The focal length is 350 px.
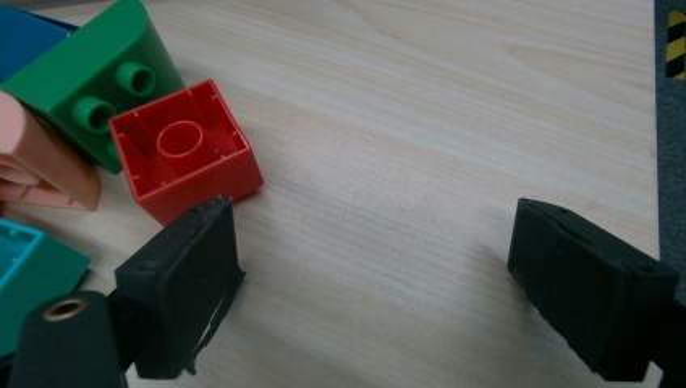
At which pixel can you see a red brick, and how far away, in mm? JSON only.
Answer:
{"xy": [185, 159], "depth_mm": 96}

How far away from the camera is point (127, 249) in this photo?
106 mm

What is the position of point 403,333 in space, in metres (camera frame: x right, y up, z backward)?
(0.016, -0.038, -0.094)

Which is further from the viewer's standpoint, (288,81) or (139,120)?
(288,81)

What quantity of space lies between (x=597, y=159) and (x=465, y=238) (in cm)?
5.9

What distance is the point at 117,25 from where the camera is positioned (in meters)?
0.110

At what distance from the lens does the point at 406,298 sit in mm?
99

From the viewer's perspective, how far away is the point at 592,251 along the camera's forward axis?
0.063 m

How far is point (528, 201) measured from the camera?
0.083 m

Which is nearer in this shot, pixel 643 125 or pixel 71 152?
pixel 71 152

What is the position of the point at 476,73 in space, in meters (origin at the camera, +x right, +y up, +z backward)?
(0.054, 0.049, -0.142)

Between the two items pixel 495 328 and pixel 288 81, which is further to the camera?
pixel 288 81

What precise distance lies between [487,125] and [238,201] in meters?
0.093

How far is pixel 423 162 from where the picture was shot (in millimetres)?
121

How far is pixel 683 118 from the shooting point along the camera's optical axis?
0.941m

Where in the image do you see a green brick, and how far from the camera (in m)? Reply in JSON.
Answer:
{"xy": [97, 76], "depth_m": 0.098}

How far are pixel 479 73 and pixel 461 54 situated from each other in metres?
0.013

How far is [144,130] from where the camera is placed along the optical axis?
0.340 feet

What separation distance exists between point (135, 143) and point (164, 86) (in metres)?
0.029
